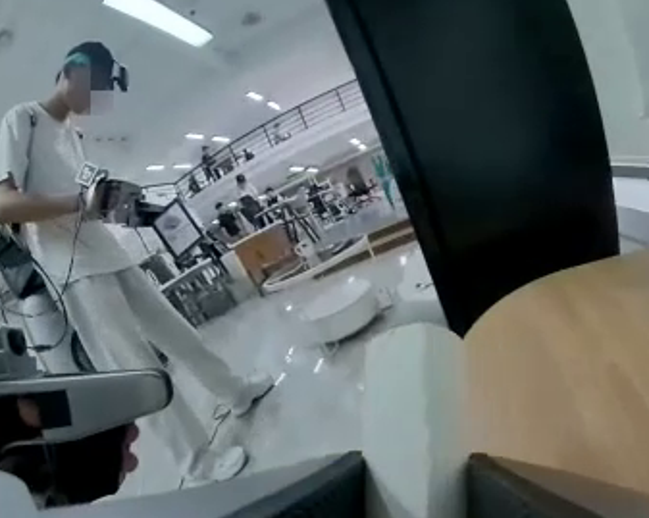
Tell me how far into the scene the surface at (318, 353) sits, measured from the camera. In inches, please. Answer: about 61.3 inches
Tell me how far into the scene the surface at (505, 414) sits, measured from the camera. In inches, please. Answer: about 7.1 inches
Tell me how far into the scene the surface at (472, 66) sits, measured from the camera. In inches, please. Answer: about 15.8 inches
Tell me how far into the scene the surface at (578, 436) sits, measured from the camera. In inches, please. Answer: about 4.9 inches
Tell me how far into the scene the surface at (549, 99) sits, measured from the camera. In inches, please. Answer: about 14.6 inches
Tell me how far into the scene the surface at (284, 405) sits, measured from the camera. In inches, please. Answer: about 48.9 inches
